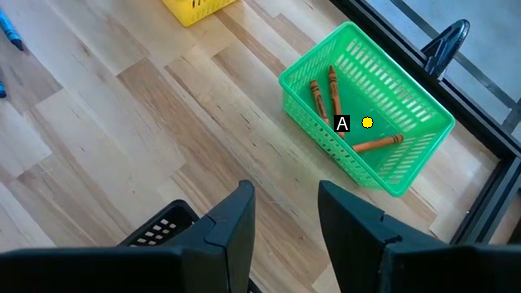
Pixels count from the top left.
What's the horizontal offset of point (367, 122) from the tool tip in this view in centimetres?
10.8 to the right

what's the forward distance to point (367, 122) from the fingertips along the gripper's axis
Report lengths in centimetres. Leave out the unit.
20.3

